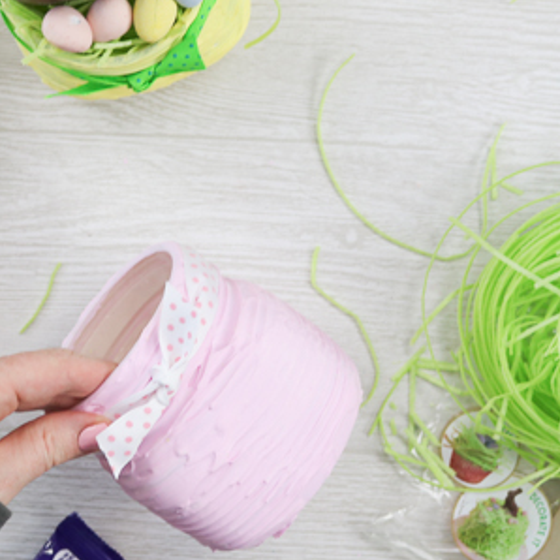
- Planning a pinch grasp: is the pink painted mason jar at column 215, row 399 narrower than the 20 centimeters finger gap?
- yes
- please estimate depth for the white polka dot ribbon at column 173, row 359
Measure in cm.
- The camera is 37.6 centimeters from the white polka dot ribbon at column 173, row 359.
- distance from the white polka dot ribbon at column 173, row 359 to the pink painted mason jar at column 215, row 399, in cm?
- Around 2.4 centimeters.
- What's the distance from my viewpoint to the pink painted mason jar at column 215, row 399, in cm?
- Around 38.7 centimeters.
